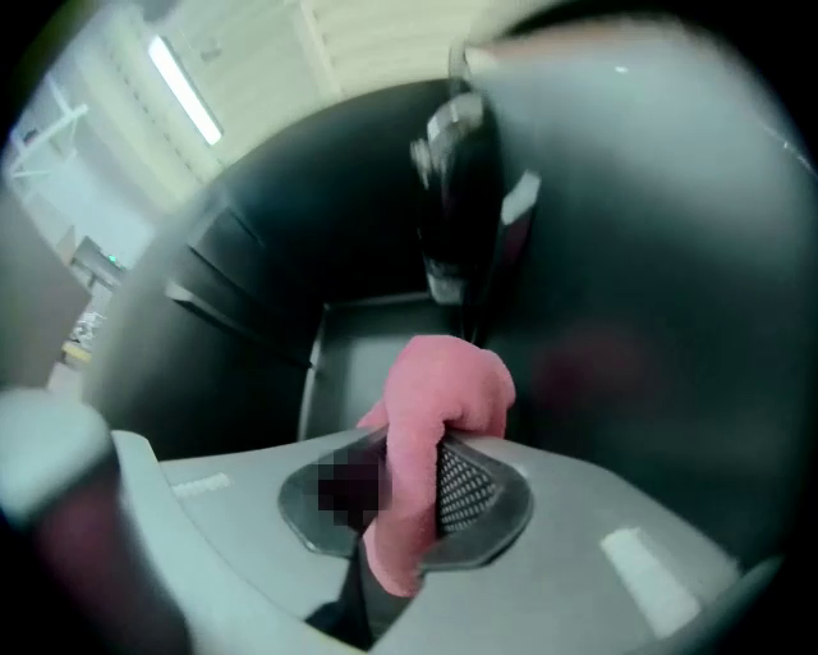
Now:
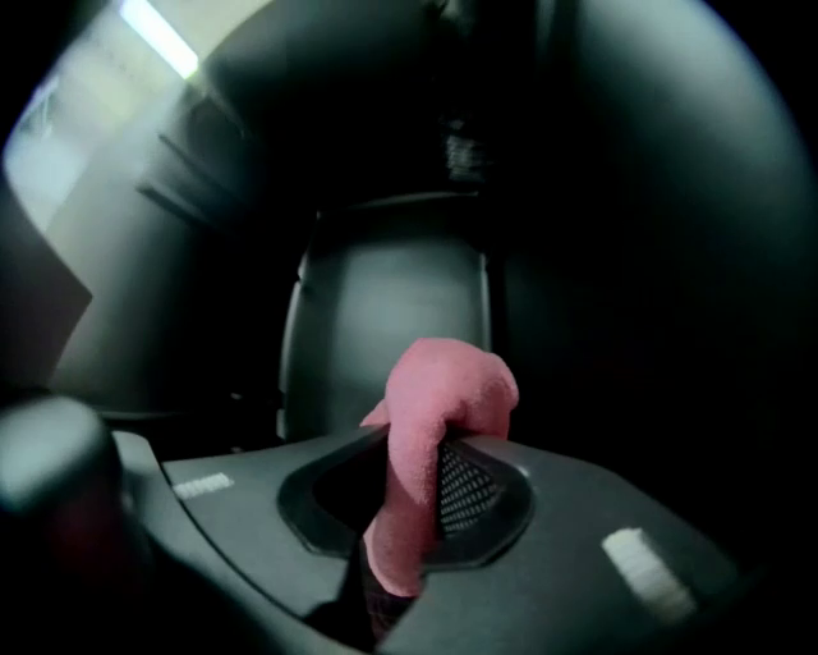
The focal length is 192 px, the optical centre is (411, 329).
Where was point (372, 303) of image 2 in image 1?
[376, 390]
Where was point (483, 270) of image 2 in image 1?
hidden
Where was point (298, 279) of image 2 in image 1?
[311, 366]
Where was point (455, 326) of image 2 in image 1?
hidden
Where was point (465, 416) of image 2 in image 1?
on the gripper
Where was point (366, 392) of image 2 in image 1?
hidden
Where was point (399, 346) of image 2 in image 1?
hidden
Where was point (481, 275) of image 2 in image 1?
hidden
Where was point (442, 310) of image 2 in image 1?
hidden
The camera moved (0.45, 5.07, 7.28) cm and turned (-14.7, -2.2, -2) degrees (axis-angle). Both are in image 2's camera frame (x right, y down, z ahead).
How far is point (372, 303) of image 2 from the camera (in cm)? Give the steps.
Same point in image 1: (376, 390)
Lens distortion: small
Corrected for the turn = (376, 390) rotated by (14.7, 2.2, 2) degrees = (384, 338)
Shift in y = 338 - 303 = 35 px
Pixels from centre = 338 - 329 = 9 px
Depth = (focal length · move down - pixels from centre · move ahead) / shift = (192 · 5.07 - 9 · 7.28) / 35 = (973.44 - 65.52) / 35 = 907.92 / 35 = 25.9 cm
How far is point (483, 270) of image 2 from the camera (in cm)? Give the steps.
Same point in image 1: hidden, so can't triangulate
Estimated depth ≈ 22.5 cm
